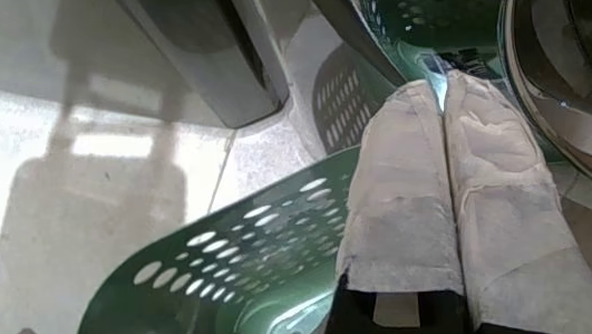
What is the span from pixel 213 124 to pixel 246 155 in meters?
0.047

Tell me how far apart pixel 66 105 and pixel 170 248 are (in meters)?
0.392

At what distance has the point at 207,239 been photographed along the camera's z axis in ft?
1.590

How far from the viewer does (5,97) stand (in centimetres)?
82.2

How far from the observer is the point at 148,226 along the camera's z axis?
776 mm

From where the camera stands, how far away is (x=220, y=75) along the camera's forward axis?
0.629 meters

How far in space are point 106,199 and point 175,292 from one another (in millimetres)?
292

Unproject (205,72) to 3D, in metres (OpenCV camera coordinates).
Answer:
(-0.073, -0.079, 0.615)

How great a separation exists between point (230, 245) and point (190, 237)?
50 millimetres

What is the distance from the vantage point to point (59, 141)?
31.76 inches

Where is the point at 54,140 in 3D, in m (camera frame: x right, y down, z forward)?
(-0.253, -0.030, 0.807)

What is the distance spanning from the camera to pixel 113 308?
456 millimetres

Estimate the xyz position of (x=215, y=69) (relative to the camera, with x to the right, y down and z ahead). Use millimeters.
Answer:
(-65, -81, 614)

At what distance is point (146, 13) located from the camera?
49.5 centimetres

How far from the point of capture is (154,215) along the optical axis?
0.776 metres

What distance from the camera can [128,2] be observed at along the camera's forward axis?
1.558 feet

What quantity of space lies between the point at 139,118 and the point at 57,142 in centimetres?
9.0

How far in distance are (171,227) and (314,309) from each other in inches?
6.76
